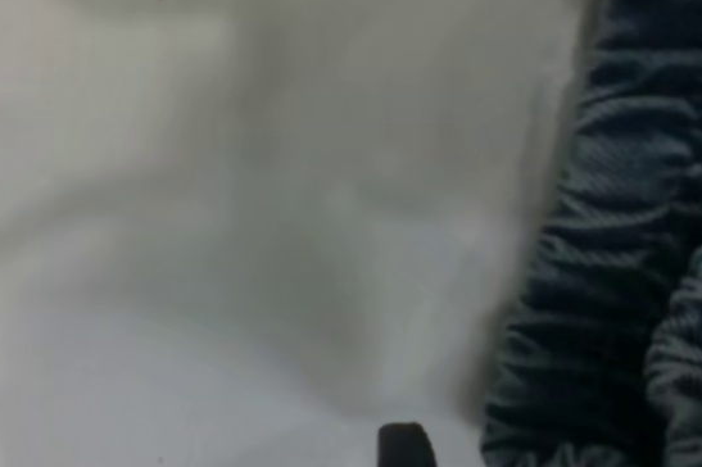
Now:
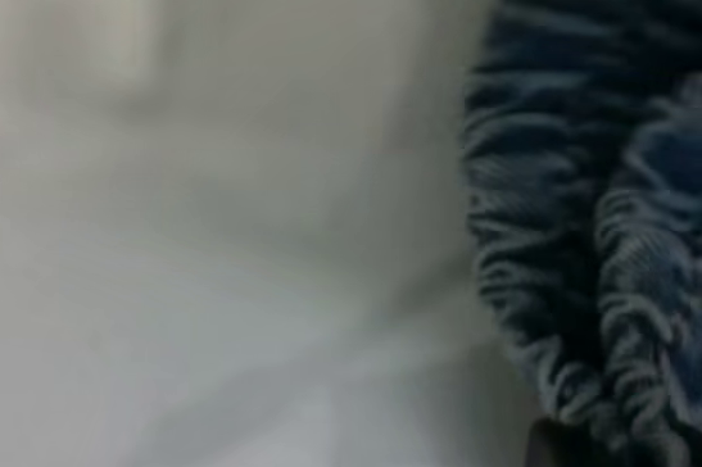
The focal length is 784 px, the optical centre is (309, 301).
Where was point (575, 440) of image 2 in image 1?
on the gripper
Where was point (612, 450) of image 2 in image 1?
on the gripper
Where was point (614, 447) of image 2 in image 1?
on the gripper
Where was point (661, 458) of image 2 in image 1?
on the gripper
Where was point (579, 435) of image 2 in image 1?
on the gripper
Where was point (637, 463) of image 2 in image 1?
on the gripper
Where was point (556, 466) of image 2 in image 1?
on the gripper
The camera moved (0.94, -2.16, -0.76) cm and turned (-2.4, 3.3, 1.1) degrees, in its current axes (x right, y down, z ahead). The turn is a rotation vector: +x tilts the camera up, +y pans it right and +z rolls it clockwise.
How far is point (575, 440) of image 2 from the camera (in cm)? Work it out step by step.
Match in image 1: it moves with the camera, so can't triangulate
Depth by eye: about 11.8 cm
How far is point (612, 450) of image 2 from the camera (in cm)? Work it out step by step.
Match in image 1: it moves with the camera, so can't triangulate
Depth by eye: about 11.5 cm
